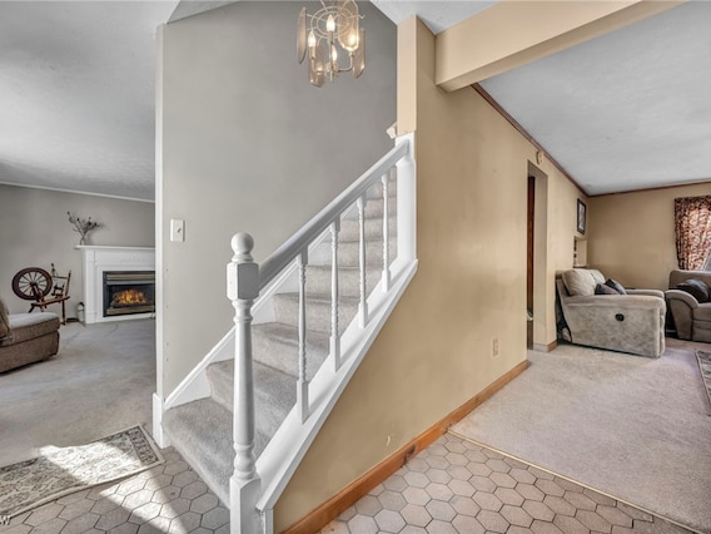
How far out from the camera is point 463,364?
7.18 ft

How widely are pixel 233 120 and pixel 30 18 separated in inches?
47.6

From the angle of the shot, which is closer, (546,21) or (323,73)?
(546,21)

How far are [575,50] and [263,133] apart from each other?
1.89 meters

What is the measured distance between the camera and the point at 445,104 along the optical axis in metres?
1.95

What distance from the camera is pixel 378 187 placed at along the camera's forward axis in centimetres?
279

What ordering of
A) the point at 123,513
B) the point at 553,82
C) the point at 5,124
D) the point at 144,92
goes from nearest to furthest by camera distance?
the point at 123,513 < the point at 553,82 < the point at 144,92 < the point at 5,124

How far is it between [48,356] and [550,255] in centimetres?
547

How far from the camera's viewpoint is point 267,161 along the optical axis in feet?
7.46

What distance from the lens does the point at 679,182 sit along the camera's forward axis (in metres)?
5.16

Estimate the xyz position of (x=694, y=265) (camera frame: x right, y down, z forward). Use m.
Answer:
(5.12, -0.03, 5.37)

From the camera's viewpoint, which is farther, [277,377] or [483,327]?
[483,327]

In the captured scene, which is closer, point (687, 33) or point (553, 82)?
point (687, 33)

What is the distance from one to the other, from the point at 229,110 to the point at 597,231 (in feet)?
21.0

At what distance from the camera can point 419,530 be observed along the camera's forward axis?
4.26 feet

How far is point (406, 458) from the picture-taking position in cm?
171

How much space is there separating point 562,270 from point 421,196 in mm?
3417

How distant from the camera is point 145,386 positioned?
103 inches

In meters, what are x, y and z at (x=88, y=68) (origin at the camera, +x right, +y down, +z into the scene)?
(-1.91, -1.42, 2.35)

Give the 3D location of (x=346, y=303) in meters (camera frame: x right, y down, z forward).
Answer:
(-0.05, 0.19, 1.74)

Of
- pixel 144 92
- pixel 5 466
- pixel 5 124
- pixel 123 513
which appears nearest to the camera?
pixel 123 513

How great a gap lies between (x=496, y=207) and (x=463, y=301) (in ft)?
2.76

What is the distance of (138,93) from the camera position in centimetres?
270
